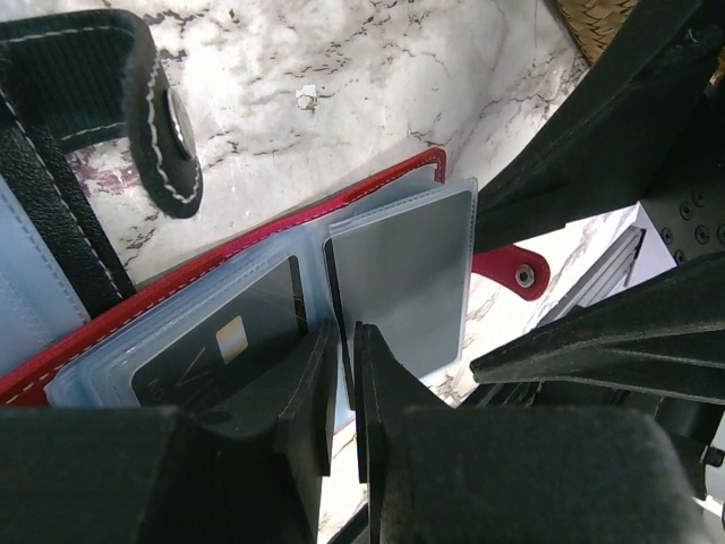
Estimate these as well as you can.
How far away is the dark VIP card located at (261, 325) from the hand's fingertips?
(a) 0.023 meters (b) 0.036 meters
(b) 0.036 meters

